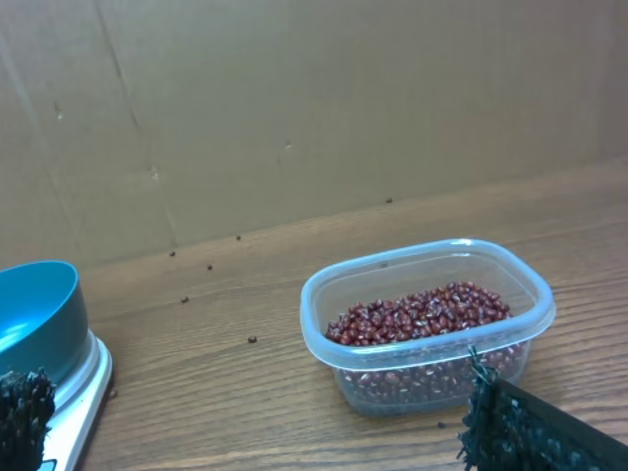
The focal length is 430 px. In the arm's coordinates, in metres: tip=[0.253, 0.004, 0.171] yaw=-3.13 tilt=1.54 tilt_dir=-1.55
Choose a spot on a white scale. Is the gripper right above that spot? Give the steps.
White scale: pixel (79, 392)
Where the gripper would land: below the image
Gap right in the image: about -0.196 m
Gap up in the image: about 0.192 m
Image right, in the arm's axes = (cos(yaw), sin(yaw)) = (cos(-3.13), sin(-3.13)) = (-1.000, -0.012)
Image up, in the arm's axes = (-sin(yaw), cos(yaw)) = (0.012, -1.000)
Move = gap right * image right + gap up * image up = -0.196 * (-1.000, -0.012) + 0.192 * (0.012, -1.000) = (0.198, -0.190) m
Target = tip + move = (0.253, 0.004) + (0.198, -0.190) = (0.451, -0.186) m
Length of the move = sqrt(0.198^2 + (-0.190)^2) = 0.274 m
Lined up (within 0.02 m)? 0.274 >= 0.02, so no
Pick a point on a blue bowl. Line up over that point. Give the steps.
Blue bowl: pixel (3, 326)
Where the gripper would land: below the image
Gap right in the image: about -0.298 m
Gap up in the image: about 0.272 m
Image right, in the arm's axes = (cos(yaw), sin(yaw)) = (cos(-3.13), sin(-3.13)) = (-1.000, -0.012)
Image up, in the arm's axes = (-sin(yaw), cos(yaw)) = (0.012, -1.000)
Move = gap right * image right + gap up * image up = -0.298 * (-1.000, -0.012) + 0.272 * (0.012, -1.000) = (0.301, -0.268) m
Target = tip + move = (0.253, 0.004) + (0.301, -0.268) = (0.554, -0.264) m
Length of the move = sqrt(0.301^2 + (-0.268)^2) = 0.403 m
Lined up to begin with (within 0.02 m)? 0.403 >= 0.02, so no
